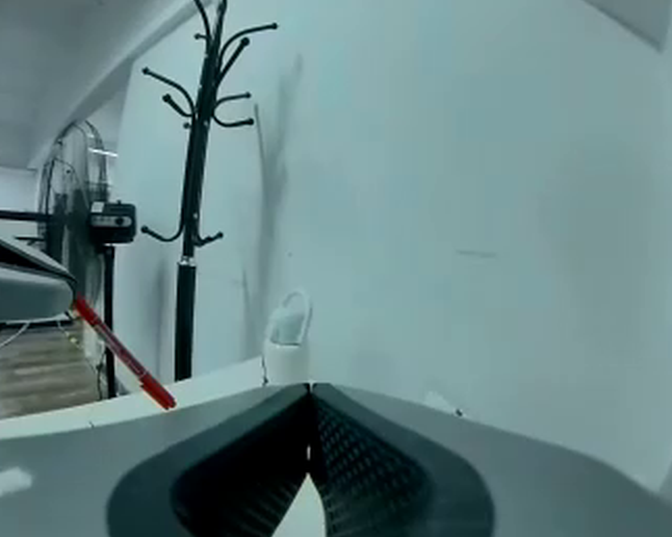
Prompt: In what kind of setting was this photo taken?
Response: The photo was taken indoors, in a room with a plain, pale wall.

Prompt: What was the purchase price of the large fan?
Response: The photo cannot show its price.

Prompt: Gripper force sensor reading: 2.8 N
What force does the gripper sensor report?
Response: The gripper force sensor reports 2.8 N.

Prompt: depth from camera for pixel (589, 177)
Round it.
Response: 18 in

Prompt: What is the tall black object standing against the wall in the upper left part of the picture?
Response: A coat rack

